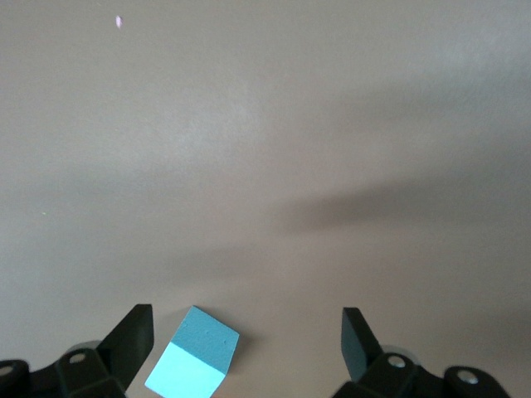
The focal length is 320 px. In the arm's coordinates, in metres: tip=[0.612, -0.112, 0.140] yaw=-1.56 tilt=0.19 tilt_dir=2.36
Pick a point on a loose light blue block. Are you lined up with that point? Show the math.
Loose light blue block: pixel (196, 355)
Where the gripper would land: (277, 234)
Offset right in the image ~ -0.070 m
Offset up in the image ~ -0.098 m
Image right, in the arm's axes = (cos(yaw), sin(yaw)) = (cos(-1.56), sin(-1.56)) = (0.011, -1.000)
Image up, in the arm's axes = (-sin(yaw), cos(yaw)) = (1.000, 0.011)
Move = offset right * image right + offset up * image up = -0.070 * (0.011, -1.000) + (-0.098) * (1.000, 0.011) = (-0.099, 0.069) m
Goal = tip + move = (0.612, -0.112) + (-0.099, 0.069) = (0.513, -0.043) m
Length of the move = sqrt((-0.099)**2 + 0.069**2) = 0.121 m
Lined up (within 0.02 m)? 0.121 >= 0.02, so no
